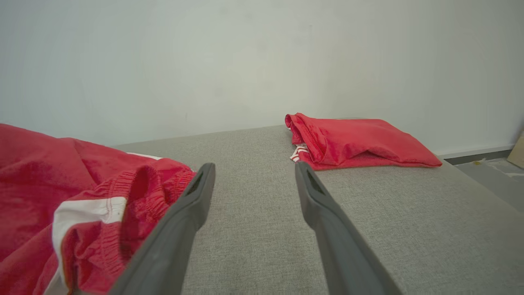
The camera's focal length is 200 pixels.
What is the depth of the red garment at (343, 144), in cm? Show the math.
True size: about 21.2 cm
Endpoints: (292, 140), (429, 151)
Apparent size = sqrt((429 - 292)^2 + (151 - 140)^2) = 137 px
Depth = focal length * true size / apparent size = 200 * 21.2 / 137 = 30.9 cm
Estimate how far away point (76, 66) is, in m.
0.52
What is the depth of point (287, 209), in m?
0.23
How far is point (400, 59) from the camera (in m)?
0.58
